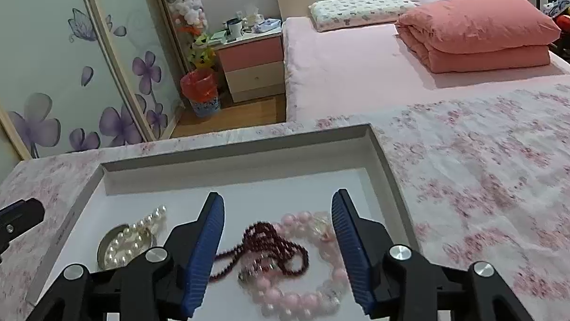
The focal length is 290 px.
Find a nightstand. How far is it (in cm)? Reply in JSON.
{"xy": [251, 62], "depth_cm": 194.6}
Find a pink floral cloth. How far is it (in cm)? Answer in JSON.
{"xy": [497, 198], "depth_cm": 19.9}
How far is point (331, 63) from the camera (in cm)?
127.5
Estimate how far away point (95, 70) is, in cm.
127.2
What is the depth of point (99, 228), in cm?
26.8
